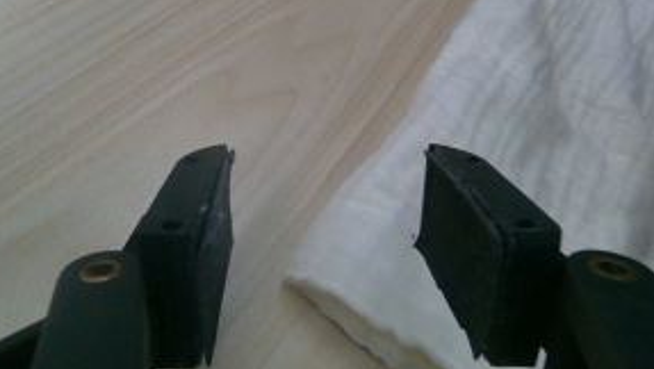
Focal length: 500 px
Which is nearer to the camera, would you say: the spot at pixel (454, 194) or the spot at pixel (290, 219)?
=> The spot at pixel (454, 194), by the look of it.
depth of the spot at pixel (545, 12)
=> Roughly 229mm from the viewpoint.
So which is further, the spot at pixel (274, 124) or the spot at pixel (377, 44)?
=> The spot at pixel (377, 44) lies farther out.
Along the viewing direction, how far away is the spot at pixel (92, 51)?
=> The camera is 161mm from the spot at pixel (92, 51).
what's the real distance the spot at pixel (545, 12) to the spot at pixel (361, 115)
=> That's roughly 111mm.
